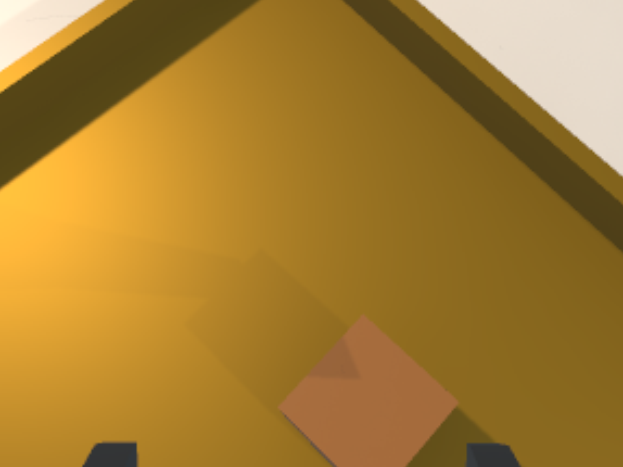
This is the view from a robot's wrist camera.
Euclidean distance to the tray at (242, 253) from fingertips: 7.2 cm
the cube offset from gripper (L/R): right by 1.3 cm
